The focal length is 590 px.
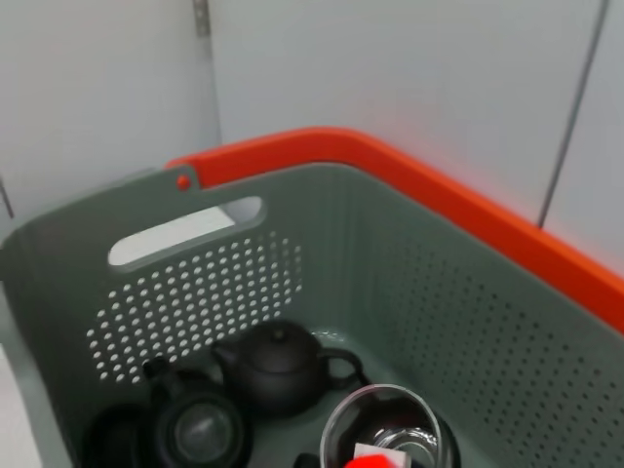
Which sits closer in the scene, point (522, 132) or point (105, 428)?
point (522, 132)

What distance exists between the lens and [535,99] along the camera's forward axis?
1.004 ft

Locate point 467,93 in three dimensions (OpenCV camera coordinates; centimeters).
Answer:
(8.6, -8.3, 34.1)

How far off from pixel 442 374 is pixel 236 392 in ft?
0.496

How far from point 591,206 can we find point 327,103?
0.226 metres

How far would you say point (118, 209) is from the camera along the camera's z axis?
13.91 inches

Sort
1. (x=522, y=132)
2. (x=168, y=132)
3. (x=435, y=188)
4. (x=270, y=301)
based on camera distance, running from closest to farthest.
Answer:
(x=522, y=132), (x=435, y=188), (x=270, y=301), (x=168, y=132)

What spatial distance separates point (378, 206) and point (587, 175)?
0.148 m

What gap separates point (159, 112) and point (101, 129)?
0.062 m

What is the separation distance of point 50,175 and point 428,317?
17.67 inches

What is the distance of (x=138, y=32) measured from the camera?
589 millimetres

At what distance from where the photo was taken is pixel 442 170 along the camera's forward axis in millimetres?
382

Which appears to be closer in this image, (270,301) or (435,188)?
(435,188)

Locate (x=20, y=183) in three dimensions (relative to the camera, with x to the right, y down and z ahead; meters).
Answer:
(-0.316, -0.057, 0.635)

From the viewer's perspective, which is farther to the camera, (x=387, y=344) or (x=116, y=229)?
(x=387, y=344)

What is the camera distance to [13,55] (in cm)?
55.3

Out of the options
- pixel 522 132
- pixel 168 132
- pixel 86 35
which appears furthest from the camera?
pixel 168 132

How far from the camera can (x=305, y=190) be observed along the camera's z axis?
0.419 m

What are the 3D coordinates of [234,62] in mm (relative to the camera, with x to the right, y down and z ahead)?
(-80, -167, 567)

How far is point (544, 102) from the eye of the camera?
11.90 inches

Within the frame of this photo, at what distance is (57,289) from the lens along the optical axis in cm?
35.1

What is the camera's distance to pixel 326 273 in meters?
0.475

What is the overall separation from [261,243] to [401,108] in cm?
13.9
